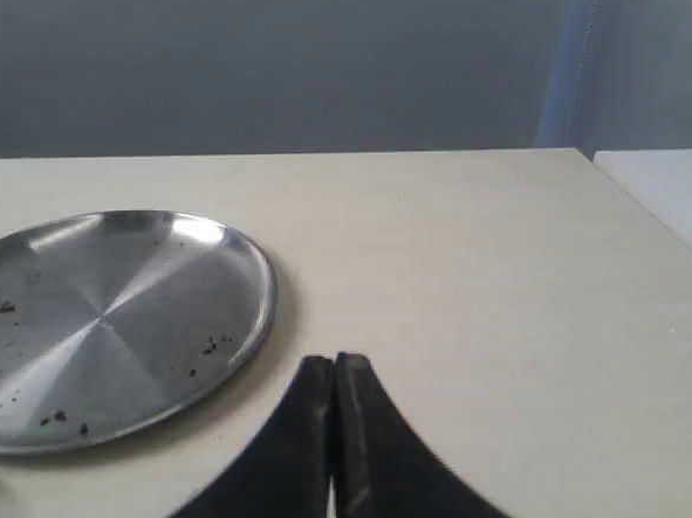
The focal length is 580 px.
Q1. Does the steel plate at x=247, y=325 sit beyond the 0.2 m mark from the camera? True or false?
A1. true

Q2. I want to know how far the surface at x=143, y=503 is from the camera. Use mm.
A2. 297 mm

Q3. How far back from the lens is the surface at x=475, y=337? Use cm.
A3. 40.3 cm

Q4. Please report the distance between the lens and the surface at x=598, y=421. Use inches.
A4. 13.6 in

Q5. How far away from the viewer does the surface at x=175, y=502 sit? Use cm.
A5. 29.9 cm

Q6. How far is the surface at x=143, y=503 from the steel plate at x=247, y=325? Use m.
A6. 0.131 m

